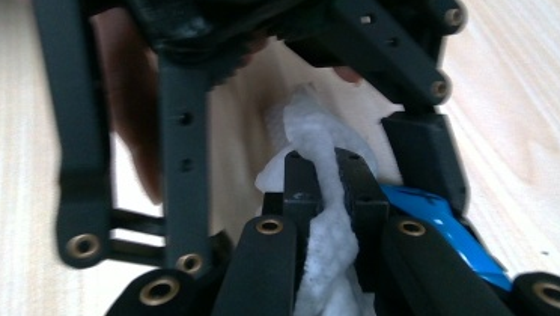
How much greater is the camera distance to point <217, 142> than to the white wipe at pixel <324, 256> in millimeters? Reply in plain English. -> In this image, point <217, 142> is behind the white wipe at pixel <324, 256> by roughly 55 millimeters.
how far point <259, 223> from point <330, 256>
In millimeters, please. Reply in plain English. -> From point <259, 223> to point <330, 256> it is 21 millimeters.
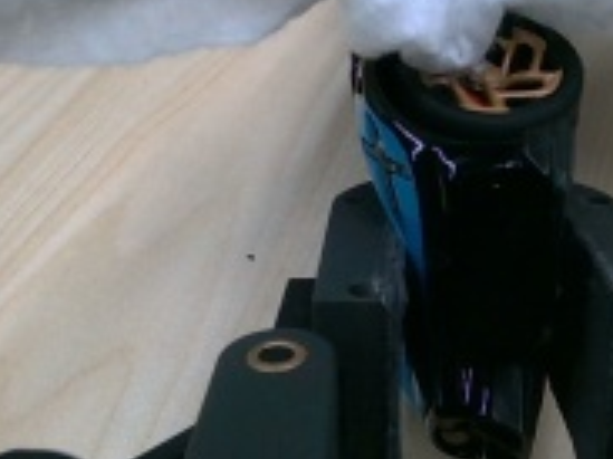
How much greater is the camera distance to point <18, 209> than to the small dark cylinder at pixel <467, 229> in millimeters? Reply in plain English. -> In this image, point <18, 209> is behind the small dark cylinder at pixel <467, 229> by roughly 92 millimeters.
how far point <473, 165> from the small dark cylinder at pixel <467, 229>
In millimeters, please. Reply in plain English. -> From point <473, 165> to the small dark cylinder at pixel <467, 229> it is 8 millimeters.
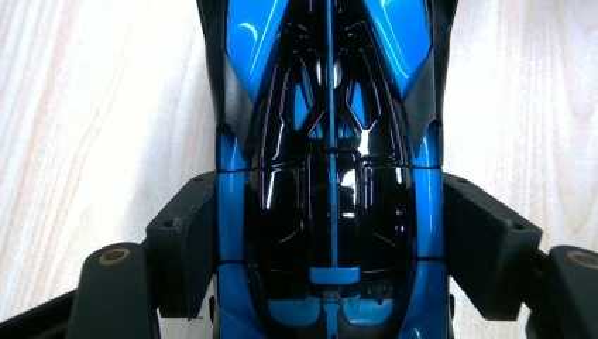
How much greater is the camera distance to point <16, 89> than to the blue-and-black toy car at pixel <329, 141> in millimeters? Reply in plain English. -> In this image, point <16, 89> is behind the blue-and-black toy car at pixel <329, 141> by roughly 61 millimeters.
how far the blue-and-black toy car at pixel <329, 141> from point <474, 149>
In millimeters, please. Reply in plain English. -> From the blue-and-black toy car at pixel <329, 141> to point <474, 149> it is 79 millimeters.
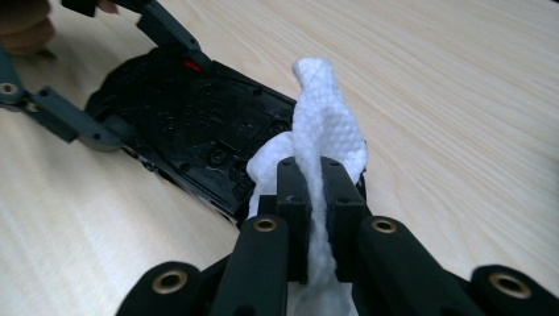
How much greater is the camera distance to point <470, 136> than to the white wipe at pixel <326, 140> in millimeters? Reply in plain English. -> In this image, point <470, 136> is behind the white wipe at pixel <326, 140> by roughly 81 millimeters.
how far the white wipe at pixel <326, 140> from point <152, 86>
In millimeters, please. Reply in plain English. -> From the white wipe at pixel <326, 140> to point <152, 86> it is 100 millimeters.
